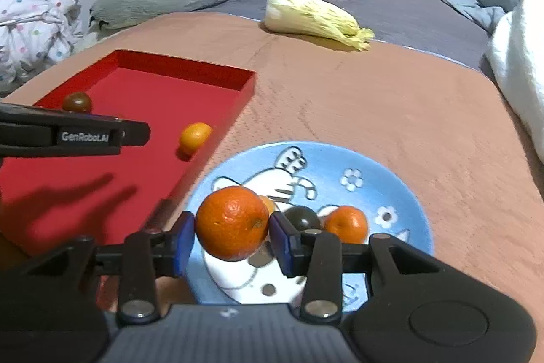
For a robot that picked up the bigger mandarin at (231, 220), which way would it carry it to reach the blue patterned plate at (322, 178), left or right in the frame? Right
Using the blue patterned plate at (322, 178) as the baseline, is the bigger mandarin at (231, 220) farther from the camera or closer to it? Closer
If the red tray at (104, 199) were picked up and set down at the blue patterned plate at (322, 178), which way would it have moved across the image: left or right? Right
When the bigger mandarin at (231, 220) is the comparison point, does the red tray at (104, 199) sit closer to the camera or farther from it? Farther
